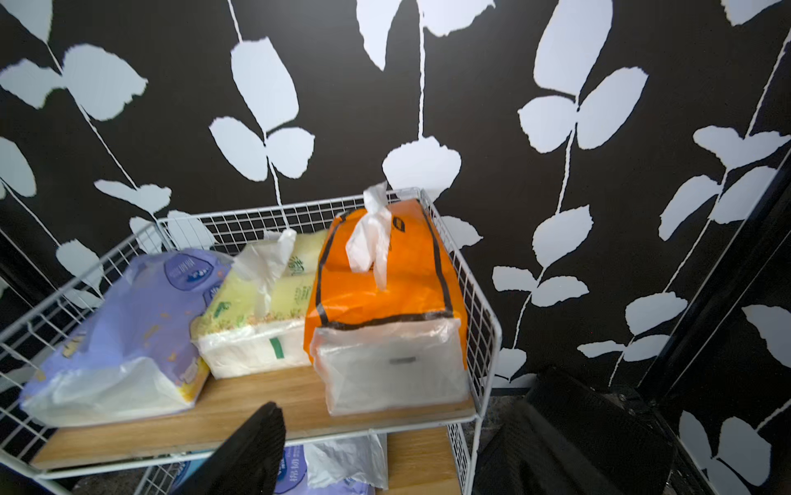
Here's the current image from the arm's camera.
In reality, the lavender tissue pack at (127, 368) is 0.083 metres wide.
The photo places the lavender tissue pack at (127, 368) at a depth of 0.161 metres.
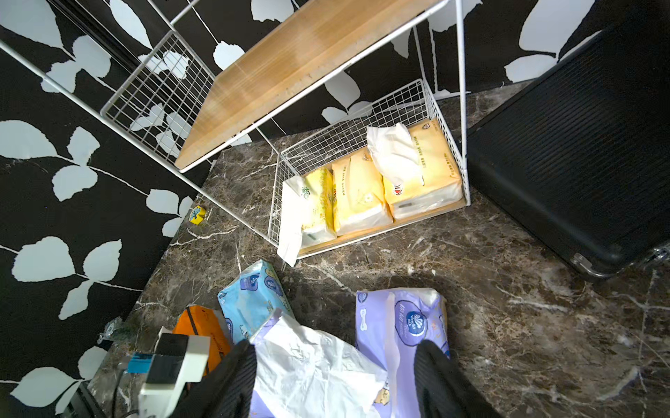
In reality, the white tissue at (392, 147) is 0.062 metres wide.
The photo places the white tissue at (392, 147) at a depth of 0.353 metres.
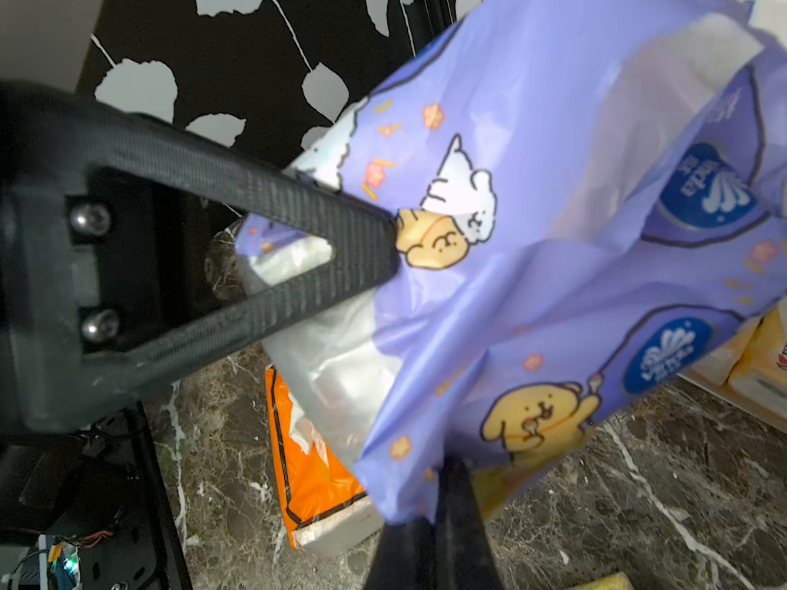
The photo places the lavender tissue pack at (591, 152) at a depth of 0.075 metres.
